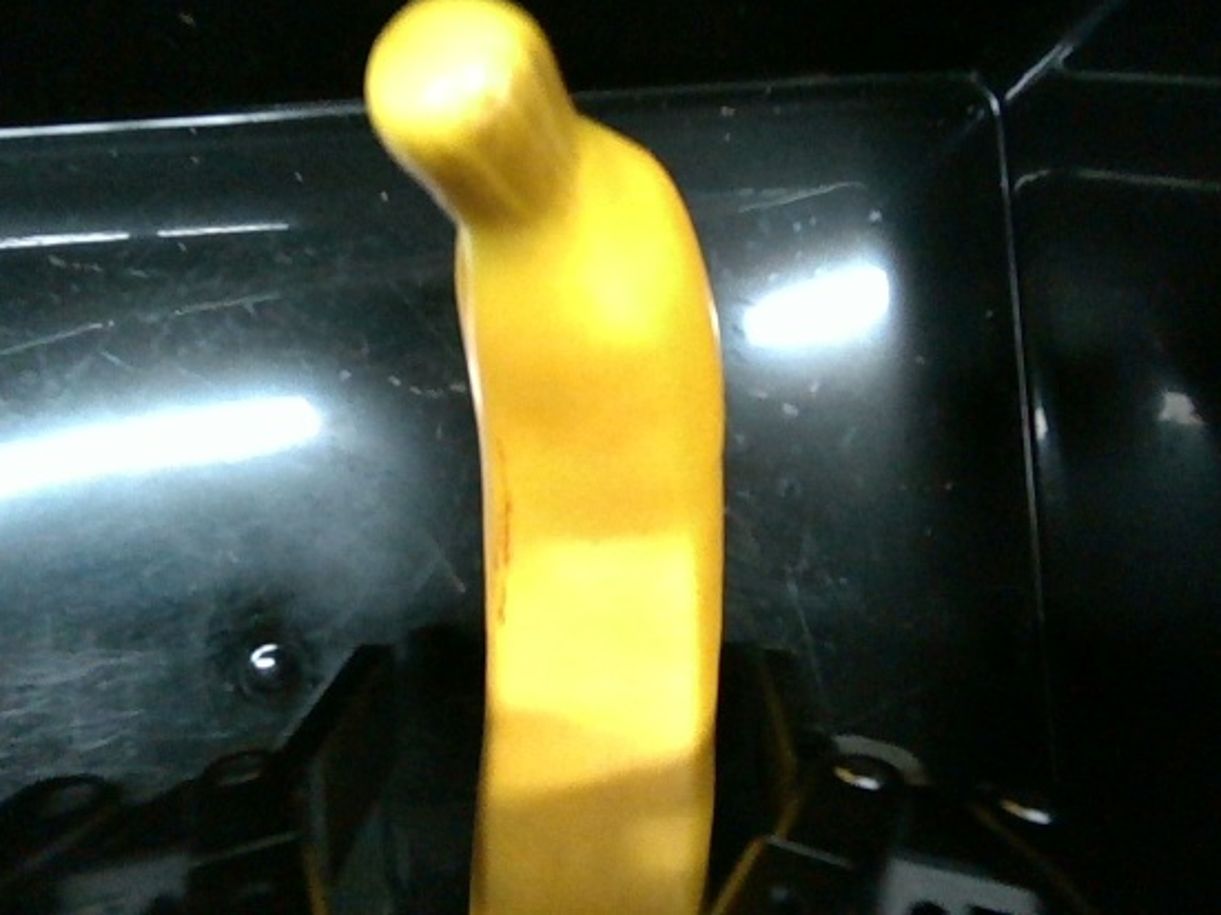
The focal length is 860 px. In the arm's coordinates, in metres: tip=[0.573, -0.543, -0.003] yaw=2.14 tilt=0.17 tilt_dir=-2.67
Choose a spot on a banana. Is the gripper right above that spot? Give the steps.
Banana: pixel (588, 473)
Going straight down, the gripper lands at: (573, 717)
Error right in the image ≈ 0.005 m
Error up in the image ≈ 0.048 m
Image right, in the arm's axes = (cos(yaw), sin(yaw)) = (cos(2.14), sin(2.14)) = (-0.539, 0.842)
Image up, in the arm's axes = (-sin(yaw), cos(yaw)) = (-0.842, -0.539)
Move = error right × image right + error up × image up = 0.005 × (-0.539, 0.842) + 0.048 × (-0.842, -0.539) = (-0.043, -0.022) m
Goal = tip + move = (0.573, -0.543) + (-0.043, -0.022) = (0.530, -0.565) m
Distance to move = √((-0.043)² + (-0.022)²) = 0.048 m
Lined up (within 0.02 m)? 0.048 ≥ 0.02, so no
